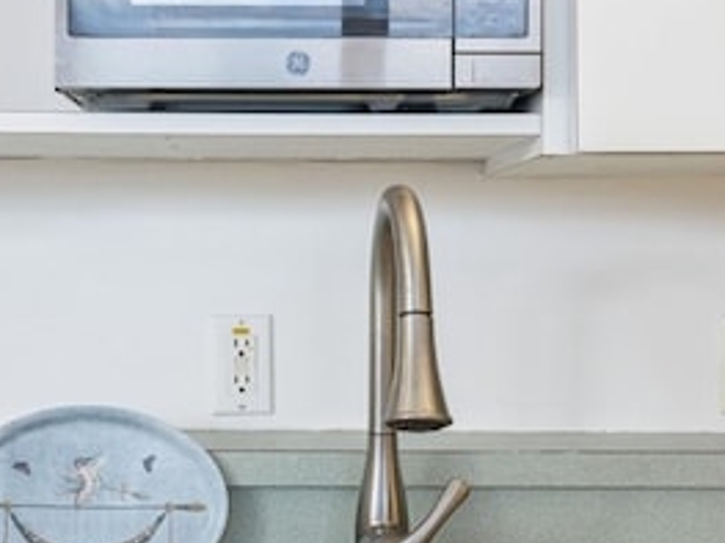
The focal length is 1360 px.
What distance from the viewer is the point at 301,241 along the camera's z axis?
148 cm

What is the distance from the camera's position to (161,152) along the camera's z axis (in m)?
1.38

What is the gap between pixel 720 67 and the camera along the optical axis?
46.4 inches

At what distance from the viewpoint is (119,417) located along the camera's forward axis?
1.38m

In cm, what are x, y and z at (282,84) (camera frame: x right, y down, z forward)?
(-7, -16, 116)

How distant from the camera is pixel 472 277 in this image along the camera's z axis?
150cm

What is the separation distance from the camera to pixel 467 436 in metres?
1.47

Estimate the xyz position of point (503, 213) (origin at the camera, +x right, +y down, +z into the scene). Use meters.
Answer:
(0.15, -0.06, 1.50)

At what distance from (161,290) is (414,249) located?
14.5 inches

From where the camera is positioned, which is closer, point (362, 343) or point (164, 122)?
point (164, 122)

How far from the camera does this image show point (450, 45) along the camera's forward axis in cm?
117

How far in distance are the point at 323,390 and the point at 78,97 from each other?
1.47 feet

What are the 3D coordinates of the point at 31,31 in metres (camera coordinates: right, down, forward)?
(-0.36, -0.26, 1.46)

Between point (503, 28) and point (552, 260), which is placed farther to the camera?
point (552, 260)

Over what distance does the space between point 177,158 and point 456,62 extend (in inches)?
15.6

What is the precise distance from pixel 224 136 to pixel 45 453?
395 millimetres

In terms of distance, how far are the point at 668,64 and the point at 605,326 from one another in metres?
0.41

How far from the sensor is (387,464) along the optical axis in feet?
4.30

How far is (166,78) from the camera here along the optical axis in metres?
1.15

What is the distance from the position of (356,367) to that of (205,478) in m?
0.22
